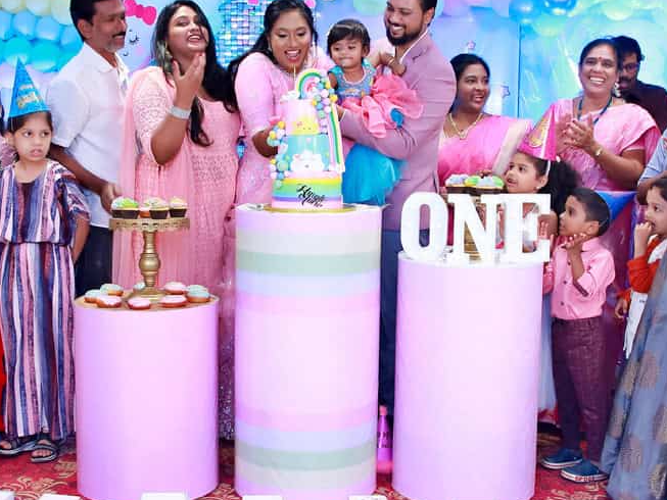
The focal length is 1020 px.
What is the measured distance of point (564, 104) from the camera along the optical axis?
4471 mm

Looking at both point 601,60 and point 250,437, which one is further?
point 601,60

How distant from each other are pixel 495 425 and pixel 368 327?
18.3 inches

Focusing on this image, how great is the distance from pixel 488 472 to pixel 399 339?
1.52ft

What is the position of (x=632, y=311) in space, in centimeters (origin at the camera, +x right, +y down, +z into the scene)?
(105, 22, 363)

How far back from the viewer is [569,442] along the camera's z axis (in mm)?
3471

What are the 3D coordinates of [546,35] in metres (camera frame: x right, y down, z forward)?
(1.31, -1.32, 6.32)

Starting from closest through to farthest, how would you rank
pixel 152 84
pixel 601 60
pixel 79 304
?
pixel 79 304, pixel 152 84, pixel 601 60

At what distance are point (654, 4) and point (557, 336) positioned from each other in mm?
3276

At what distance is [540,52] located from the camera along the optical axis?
6437 millimetres

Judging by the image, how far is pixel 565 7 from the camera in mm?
6095

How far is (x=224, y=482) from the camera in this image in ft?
10.4

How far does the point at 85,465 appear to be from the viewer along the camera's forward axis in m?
2.96

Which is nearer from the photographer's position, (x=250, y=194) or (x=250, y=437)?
(x=250, y=437)

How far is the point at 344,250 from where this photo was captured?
286cm

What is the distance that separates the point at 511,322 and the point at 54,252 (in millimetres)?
1551

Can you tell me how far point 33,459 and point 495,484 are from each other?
150 centimetres

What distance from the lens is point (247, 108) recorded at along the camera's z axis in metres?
3.37

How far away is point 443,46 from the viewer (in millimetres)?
6434

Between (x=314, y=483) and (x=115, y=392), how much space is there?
624mm

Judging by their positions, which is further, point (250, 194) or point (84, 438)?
point (250, 194)

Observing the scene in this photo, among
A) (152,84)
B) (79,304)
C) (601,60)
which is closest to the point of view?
(79,304)

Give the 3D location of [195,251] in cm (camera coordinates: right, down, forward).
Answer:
(-48, 1, 353)
